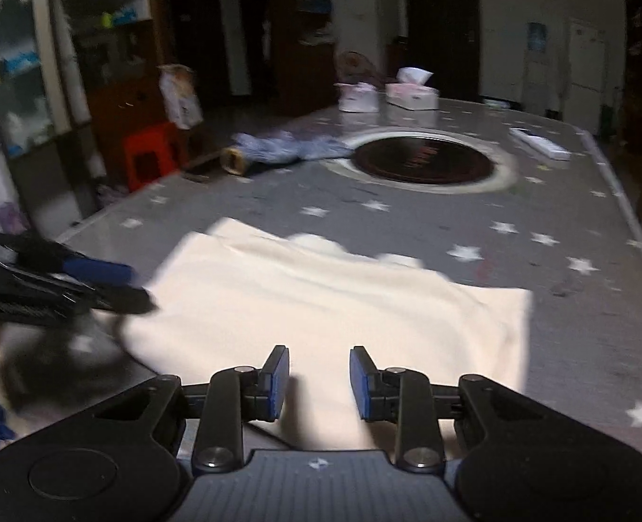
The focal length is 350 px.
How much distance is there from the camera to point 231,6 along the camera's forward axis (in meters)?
3.843

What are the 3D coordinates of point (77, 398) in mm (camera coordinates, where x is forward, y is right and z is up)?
(193, -175, -97)

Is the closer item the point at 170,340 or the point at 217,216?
the point at 170,340

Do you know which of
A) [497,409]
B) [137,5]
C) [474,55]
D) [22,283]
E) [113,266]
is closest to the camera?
[497,409]

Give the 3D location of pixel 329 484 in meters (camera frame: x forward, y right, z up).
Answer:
(0.048, 0.001, -0.035)

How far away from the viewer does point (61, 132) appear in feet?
4.208

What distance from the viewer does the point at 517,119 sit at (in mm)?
774

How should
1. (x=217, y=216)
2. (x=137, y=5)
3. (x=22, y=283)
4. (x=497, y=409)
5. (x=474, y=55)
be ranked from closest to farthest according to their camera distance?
(x=497, y=409)
(x=22, y=283)
(x=217, y=216)
(x=137, y=5)
(x=474, y=55)

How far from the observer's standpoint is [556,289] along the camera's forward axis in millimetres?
252

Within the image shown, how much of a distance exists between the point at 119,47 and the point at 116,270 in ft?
8.042

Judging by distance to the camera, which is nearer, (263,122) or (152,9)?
(152,9)

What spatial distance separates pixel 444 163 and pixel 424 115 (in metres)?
0.329

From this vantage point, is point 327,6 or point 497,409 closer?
point 497,409

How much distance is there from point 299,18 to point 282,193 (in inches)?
148.15

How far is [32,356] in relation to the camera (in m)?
0.223

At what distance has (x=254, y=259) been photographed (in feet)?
0.914

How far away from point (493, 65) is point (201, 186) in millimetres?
4694

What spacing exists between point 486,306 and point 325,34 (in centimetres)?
433.7

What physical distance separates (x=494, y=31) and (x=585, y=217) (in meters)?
4.626

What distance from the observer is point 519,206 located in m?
0.373

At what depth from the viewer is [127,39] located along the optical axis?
70.90 inches

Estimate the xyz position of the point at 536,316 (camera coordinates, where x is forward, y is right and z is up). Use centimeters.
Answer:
(23.1, 16.5, -4.2)

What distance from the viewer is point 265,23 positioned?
11.020ft
